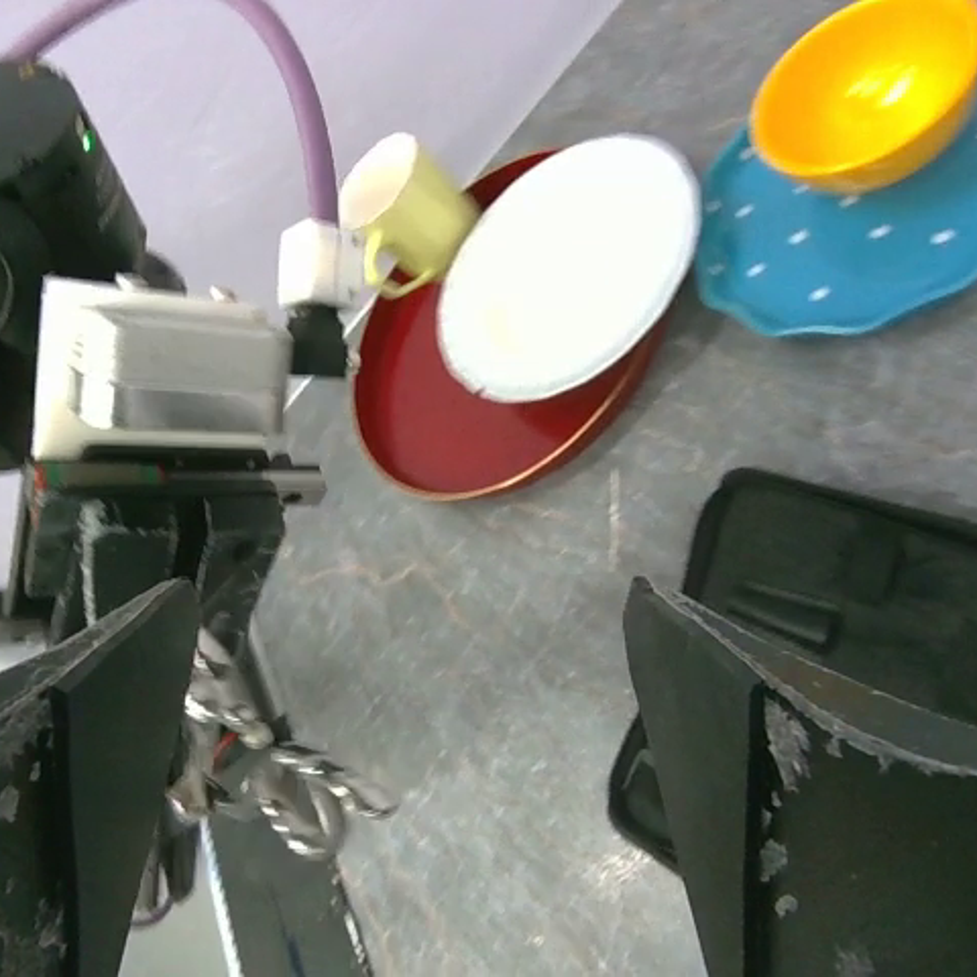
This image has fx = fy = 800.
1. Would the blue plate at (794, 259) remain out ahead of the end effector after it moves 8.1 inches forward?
Yes
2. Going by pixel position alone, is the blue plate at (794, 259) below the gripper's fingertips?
No.
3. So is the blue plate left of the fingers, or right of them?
I'm going with right.
